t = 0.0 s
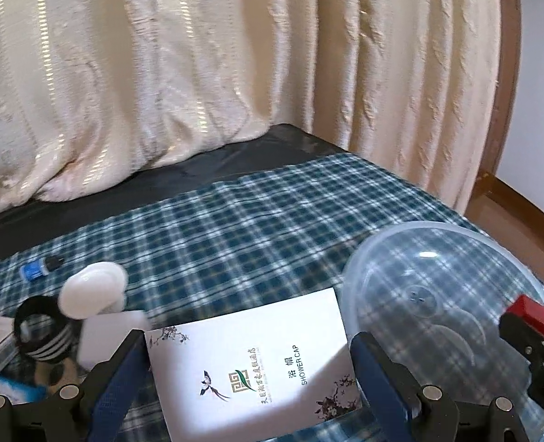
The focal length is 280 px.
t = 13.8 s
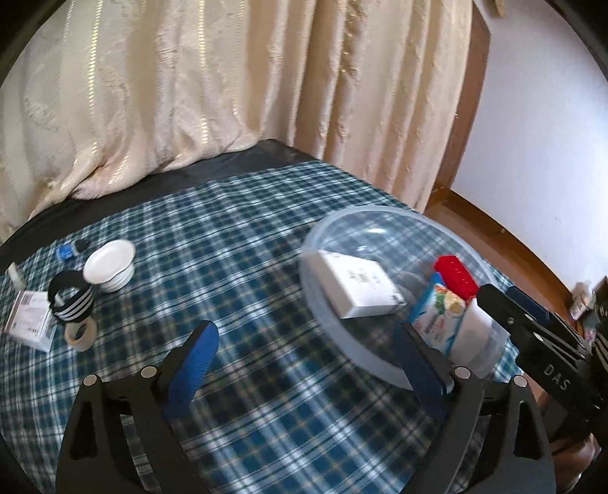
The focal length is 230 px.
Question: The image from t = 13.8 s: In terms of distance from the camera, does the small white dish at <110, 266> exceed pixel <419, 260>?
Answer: No.

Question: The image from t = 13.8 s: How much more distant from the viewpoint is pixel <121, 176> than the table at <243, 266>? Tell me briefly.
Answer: by 8.3 centimetres

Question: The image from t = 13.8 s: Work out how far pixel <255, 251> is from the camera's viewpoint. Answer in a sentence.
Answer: I'd say 24.1 centimetres.

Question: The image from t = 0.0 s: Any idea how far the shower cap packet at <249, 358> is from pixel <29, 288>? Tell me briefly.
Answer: approx 28.1 centimetres

